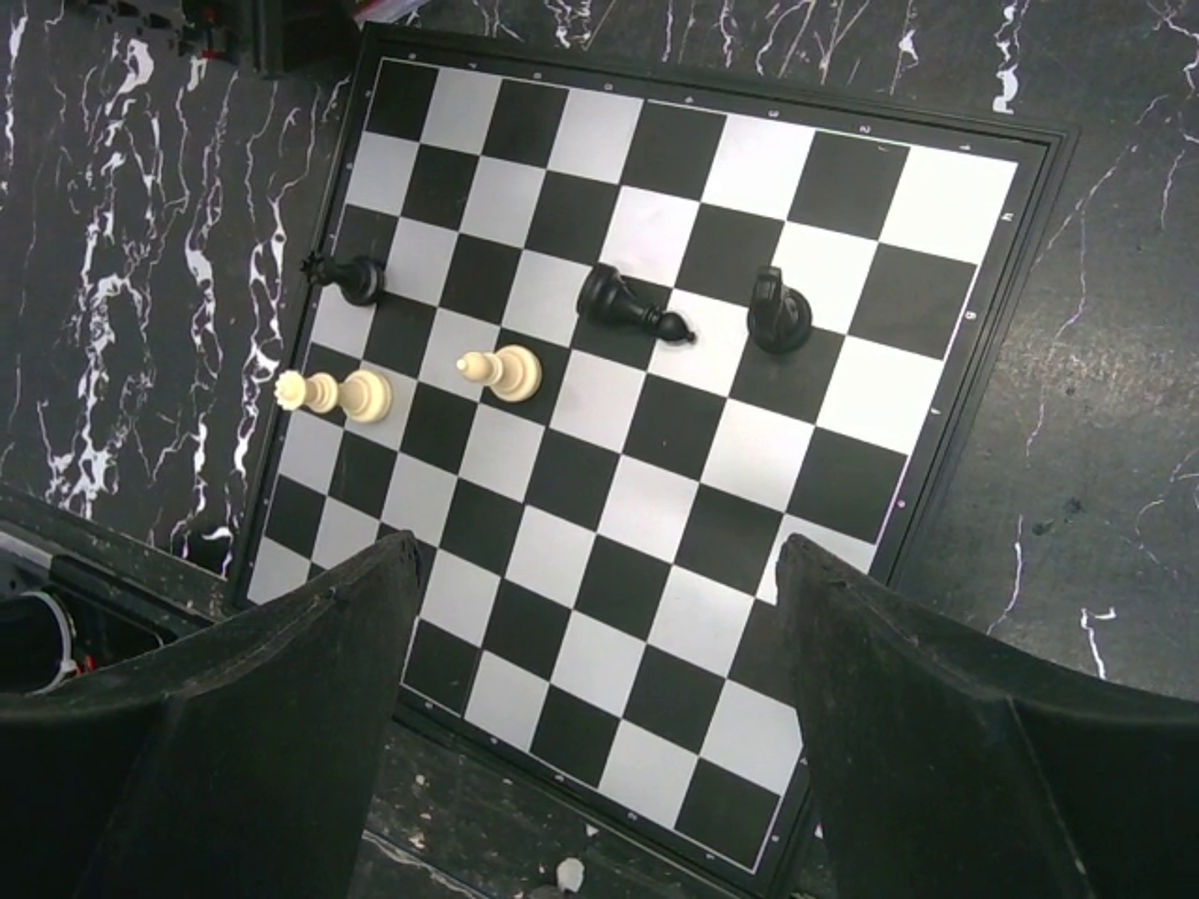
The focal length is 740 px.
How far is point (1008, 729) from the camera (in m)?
0.064
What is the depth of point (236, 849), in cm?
7.6
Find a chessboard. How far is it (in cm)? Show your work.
Location: (602, 523)
Opposite edges: (499, 754), (715, 85)
Span in the image = √((715 - 499)² + (754 - 85)²) = 703 px
True span ≈ 30.3 cm
Distance = focal length × true span / span in the image = 740 × 30.3 / 703 = 31.9 cm
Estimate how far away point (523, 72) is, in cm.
32.4
